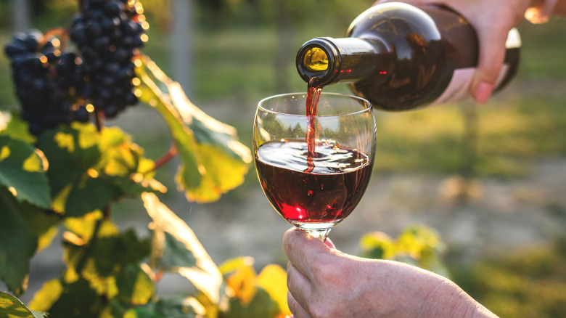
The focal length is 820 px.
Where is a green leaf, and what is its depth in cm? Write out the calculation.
Location: (197, 139)
Edges: (144, 59), (230, 189)
Span in the image = sqrt((230 - 144)**2 + (189 - 59)**2) = 156 px
True span ~ 11.9 cm
Distance from the camera = focal length * true span / span in the image = 820 * 11.9 / 156 = 62.6 cm
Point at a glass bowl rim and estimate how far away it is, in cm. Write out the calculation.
Location: (323, 93)
Edges: (257, 103), (371, 104)
Span in the image = sqrt((371 - 257)**2 + (104 - 103)**2) = 114 px
True span ~ 7.2 cm
Distance from the camera = focal length * true span / span in the image = 820 * 7.2 / 114 = 51.8 cm
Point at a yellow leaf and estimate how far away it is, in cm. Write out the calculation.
Location: (191, 242)
Edges: (147, 192), (220, 301)
Span in the image = sqrt((220 - 147)**2 + (301 - 192)**2) = 131 px
True span ~ 9.8 cm
Distance from the camera = focal length * true span / span in the image = 820 * 9.8 / 131 = 61.3 cm
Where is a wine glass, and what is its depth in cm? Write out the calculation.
Location: (317, 166)
Edges: (317, 237), (320, 95)
Span in the image = sqrt((320 - 317)**2 + (237 - 95)**2) = 142 px
True span ~ 9.1 cm
Distance from the camera = focal length * true span / span in the image = 820 * 9.1 / 142 = 52.5 cm
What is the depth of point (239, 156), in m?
0.638
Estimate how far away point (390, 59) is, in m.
0.618
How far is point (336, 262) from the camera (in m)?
0.479
